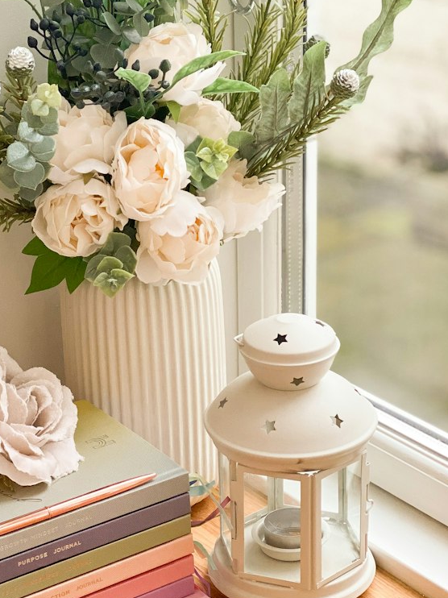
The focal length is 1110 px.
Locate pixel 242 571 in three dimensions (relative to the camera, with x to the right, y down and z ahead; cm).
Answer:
(2, 26, 107)

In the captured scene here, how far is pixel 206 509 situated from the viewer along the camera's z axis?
4.05 ft

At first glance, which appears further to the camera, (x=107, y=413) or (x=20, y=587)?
(x=107, y=413)

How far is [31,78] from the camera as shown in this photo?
104cm

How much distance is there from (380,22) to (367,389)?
18.4 inches

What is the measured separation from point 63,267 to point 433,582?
474mm

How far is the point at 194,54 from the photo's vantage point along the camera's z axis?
1.03 meters

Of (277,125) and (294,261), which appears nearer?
(277,125)

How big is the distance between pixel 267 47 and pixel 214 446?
423 mm

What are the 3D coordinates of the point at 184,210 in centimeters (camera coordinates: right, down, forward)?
(-4, -8, 101)

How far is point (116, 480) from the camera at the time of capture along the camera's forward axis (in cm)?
101

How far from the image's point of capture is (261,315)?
135cm

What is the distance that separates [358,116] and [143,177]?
37 cm

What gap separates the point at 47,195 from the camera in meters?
1.02

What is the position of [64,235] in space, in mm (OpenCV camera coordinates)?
(-146, -58, 1013)

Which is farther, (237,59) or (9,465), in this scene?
(237,59)

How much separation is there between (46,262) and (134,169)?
6.4 inches

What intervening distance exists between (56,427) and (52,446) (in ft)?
0.07

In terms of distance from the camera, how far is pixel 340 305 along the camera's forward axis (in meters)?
1.35

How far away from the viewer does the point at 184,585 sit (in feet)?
3.50

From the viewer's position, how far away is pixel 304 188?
51.1 inches
